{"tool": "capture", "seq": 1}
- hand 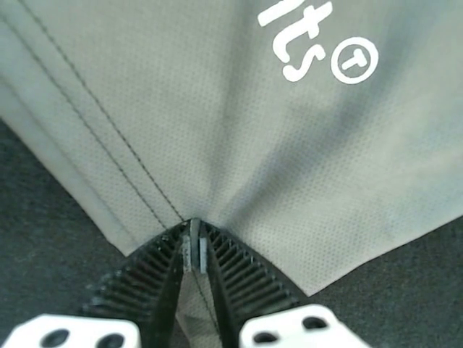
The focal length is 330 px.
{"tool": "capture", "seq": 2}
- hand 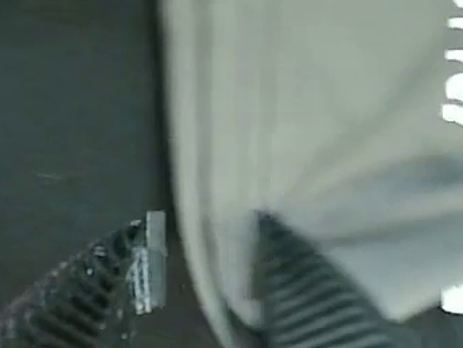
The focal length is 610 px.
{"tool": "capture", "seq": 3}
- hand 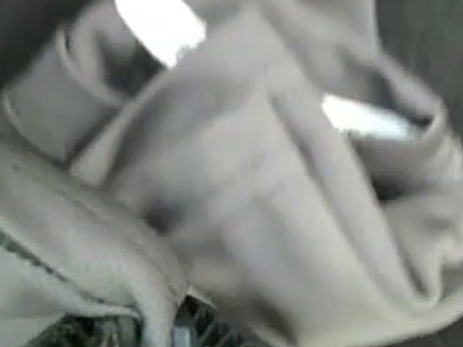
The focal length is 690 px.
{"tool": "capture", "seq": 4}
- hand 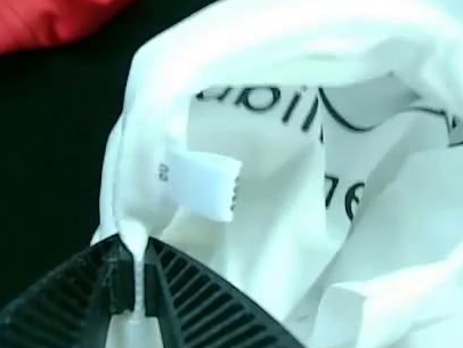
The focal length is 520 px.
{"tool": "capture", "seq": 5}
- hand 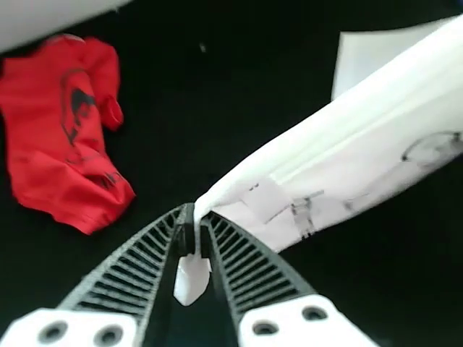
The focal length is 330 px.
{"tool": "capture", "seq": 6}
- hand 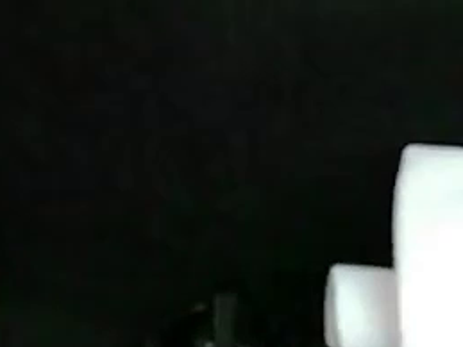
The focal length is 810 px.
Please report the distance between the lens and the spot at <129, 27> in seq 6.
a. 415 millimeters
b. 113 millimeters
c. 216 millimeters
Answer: b. 113 millimeters
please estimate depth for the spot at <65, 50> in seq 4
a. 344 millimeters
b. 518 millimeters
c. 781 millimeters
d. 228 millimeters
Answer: d. 228 millimeters
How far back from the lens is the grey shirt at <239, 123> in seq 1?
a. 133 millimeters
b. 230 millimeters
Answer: a. 133 millimeters
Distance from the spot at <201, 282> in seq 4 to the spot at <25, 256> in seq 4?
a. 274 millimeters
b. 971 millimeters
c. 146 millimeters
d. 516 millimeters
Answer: c. 146 millimeters
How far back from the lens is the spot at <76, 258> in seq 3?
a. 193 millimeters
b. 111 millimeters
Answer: b. 111 millimeters
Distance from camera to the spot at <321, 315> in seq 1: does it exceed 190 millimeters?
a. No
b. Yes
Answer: a. No
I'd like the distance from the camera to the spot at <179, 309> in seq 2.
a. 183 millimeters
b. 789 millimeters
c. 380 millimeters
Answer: a. 183 millimeters
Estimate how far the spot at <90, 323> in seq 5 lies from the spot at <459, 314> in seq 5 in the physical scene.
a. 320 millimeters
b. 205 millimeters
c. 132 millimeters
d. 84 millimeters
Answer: a. 320 millimeters
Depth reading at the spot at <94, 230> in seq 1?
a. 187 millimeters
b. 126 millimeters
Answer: b. 126 millimeters
